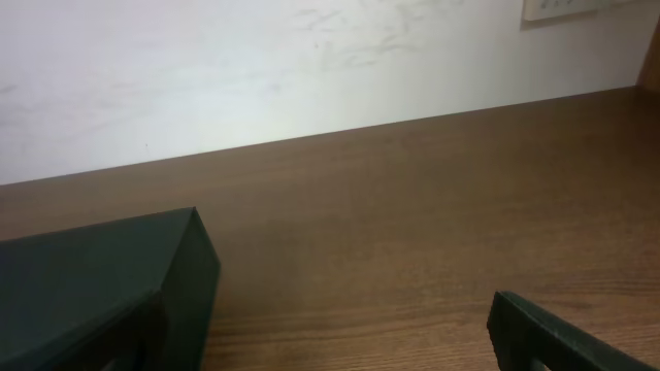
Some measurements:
The range from the camera to the spot at (525, 114) is 22.5 in.
In this photo, of the spot at (320, 182) and the spot at (574, 325), the more distant one is the spot at (320, 182).
The camera is separated from the spot at (436, 330) by 10.5 in.
The range from the camera to the spot at (76, 133) is 24.0 in.
The Euclidean distance from the spot at (436, 330) to the spot at (574, 325) measures 4.0 in.
Of the spot at (581, 78) and the spot at (477, 174), the one in front from the camera's view is the spot at (477, 174).
